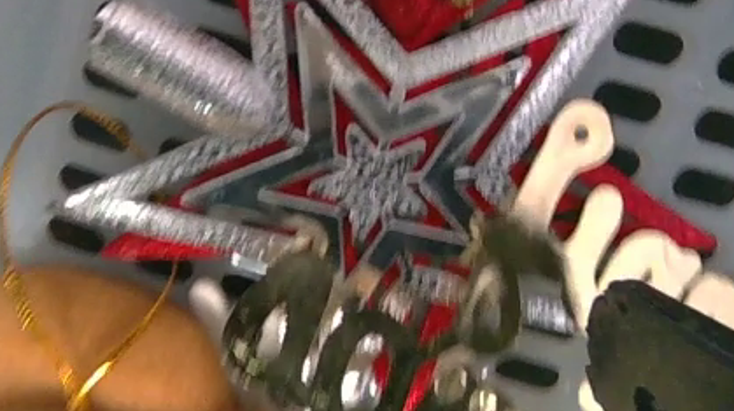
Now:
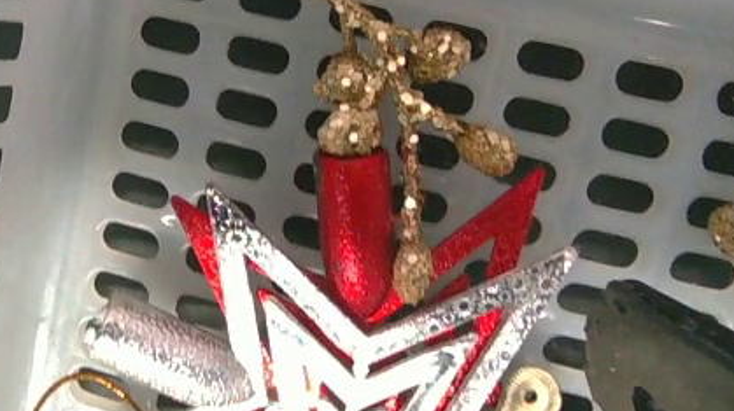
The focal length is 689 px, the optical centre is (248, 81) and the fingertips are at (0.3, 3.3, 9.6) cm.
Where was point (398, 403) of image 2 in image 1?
[436, 137]
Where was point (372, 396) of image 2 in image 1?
[407, 128]
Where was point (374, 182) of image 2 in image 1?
out of view
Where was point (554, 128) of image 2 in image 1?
out of view
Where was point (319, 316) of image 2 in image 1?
[356, 30]
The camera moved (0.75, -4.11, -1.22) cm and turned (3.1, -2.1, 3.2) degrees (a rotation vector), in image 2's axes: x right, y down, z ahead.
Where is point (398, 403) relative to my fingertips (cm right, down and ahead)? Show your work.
Same point in image 1: (436, 137)
Lens distortion: small
With the camera's turn undone = (436, 137) rotated by (-3.1, 2.1, -3.2) degrees = (468, 164)
Parallax in y = 164 - 403 = -239 px
Pixels from centre = 164 - 81 = 83 px
Depth = (focal length · move down - pixels from centre · move ahead) / parallax = (689 · (-4.11) - 83 · (-1.22)) / (-239) = (-2831.79 - (-101.26)) / (-239) = -2730.53 / (-239) = 11.4 cm
Right of the camera = (x - centre x) · depth / focal length = (398 - 248) · 11.4 / 689 = 2.5 cm
Down from the camera = (y - centre y) · depth / focal length = (403 - 81) · 11.4 / 689 = 5.3 cm
From the fingertips = (right, down, depth) - fingertips = (2.5, 5.3, 11.4) - (0.3, 3.3, 9.6) = (2.2, 2.0, 1.8) cm
Between the fingers? no
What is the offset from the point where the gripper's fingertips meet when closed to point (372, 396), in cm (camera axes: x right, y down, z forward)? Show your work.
Same point in image 1: (407, 128)
Lens distortion: small
With the camera's turn undone = (407, 128) rotated by (-3.1, 2.1, -3.2) degrees = (438, 156)
Parallax in y = 156 - 396 = -240 px
Pixels from centre = 156 - 81 = 75 px
Depth = (focal length · move down - pixels from centre · move ahead) / parallax = (689 · (-4.11) - 75 · (-1.22)) / (-240) = (-2831.79 - (-91.5)) / (-240) = -2740.29 / (-240) = 11.4 cm
Right of the camera = (x - centre x) · depth / focal length = (372 - 248) · 11.4 / 689 = 2.1 cm
Down from the camera = (y - centre y) · depth / focal length = (396 - 81) · 11.4 / 689 = 5.2 cm
From the fingertips = (right, down, depth) - fingertips = (2.1, 5.2, 11.4) - (0.3, 3.3, 9.6) = (1.8, 1.9, 1.8) cm
Between the fingers? no
